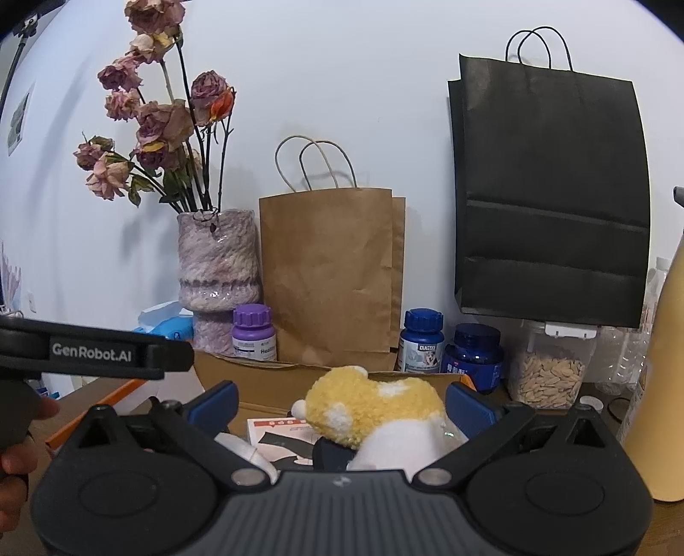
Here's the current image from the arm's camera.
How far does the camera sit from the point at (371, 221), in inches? 15.6
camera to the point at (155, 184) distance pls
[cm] 41.3
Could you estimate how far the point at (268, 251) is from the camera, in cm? 46.4
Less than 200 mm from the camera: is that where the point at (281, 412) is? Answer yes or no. no
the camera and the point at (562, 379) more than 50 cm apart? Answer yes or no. no
